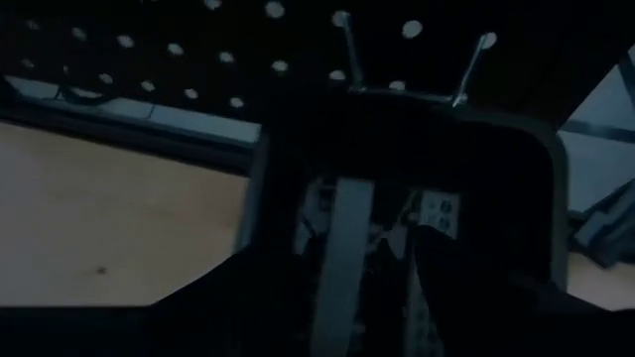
Question: What is the projected distance from the fingertips to the small bin @ (398,149) along the approach direction?
[A] 4 mm
[B] 15 mm
[C] 7 mm
[D] 31 mm
Answer: D

Question: Before grasping the small bin @ (398,149), should you move the gripper right?
[A] Yes
[B] No
Answer: A

